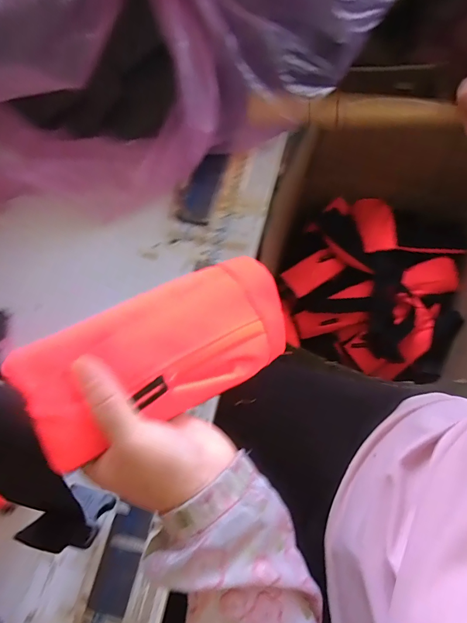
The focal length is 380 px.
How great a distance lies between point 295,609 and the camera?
217 millimetres

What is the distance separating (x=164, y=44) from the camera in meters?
0.46

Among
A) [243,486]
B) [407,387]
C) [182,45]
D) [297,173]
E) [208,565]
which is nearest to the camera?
[208,565]

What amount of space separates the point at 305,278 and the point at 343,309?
0.13 meters

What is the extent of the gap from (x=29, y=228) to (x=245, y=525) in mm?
437

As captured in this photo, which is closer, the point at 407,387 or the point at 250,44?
the point at 250,44

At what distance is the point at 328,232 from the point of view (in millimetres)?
1022

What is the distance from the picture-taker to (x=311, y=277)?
1.03 m

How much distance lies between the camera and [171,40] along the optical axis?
44.3 centimetres

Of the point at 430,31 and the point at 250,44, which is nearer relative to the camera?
the point at 250,44

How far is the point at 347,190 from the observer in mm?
1174

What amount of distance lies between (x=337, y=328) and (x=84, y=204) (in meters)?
0.71

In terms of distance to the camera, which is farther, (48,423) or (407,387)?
(407,387)

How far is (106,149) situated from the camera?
0.50 m

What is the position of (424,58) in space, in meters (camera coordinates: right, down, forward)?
(0.626, -0.813, 1.281)

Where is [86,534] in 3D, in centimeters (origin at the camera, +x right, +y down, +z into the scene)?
(-13.2, 20.3, 33.1)

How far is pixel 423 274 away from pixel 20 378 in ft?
3.32

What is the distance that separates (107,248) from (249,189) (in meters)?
0.20

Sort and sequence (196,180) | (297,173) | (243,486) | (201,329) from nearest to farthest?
(243,486) → (201,329) → (196,180) → (297,173)

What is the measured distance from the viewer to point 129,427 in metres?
0.22

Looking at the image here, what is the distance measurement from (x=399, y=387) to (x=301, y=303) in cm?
42.6

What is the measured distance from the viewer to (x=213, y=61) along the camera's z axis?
0.45 m

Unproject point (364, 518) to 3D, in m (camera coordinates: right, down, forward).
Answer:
(0.121, 0.192, 0.325)
